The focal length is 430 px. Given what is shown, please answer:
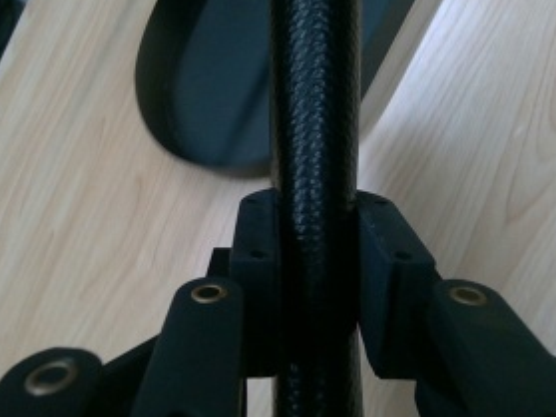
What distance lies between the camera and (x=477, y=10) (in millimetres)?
224

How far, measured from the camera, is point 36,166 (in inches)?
14.09

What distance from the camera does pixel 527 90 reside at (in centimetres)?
20.7

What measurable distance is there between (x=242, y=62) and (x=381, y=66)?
3.67 inches

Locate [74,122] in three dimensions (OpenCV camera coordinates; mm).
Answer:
(-165, -70, 347)

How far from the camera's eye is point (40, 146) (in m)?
0.36

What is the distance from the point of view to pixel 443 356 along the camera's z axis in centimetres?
6.6

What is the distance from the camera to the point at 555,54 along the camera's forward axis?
20.5cm

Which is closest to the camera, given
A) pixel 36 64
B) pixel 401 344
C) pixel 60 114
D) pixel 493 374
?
pixel 493 374

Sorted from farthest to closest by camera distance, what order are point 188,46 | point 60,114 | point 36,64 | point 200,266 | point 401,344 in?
point 36,64 → point 60,114 → point 188,46 → point 200,266 → point 401,344

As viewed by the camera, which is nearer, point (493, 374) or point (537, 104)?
point (493, 374)

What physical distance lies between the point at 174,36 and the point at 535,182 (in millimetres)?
240

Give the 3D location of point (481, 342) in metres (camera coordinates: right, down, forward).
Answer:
(0.028, 0.019, 0.061)

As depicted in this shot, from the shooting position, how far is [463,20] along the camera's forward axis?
0.741ft

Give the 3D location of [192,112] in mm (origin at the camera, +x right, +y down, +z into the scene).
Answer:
(-59, -66, 294)

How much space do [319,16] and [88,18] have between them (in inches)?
13.38

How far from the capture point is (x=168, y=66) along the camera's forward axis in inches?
11.79

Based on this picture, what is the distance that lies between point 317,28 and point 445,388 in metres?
0.07

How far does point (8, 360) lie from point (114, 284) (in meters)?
0.12

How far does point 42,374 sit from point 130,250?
9.84 inches

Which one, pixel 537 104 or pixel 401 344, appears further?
pixel 537 104

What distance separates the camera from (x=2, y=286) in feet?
1.15

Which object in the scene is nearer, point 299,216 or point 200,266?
point 299,216
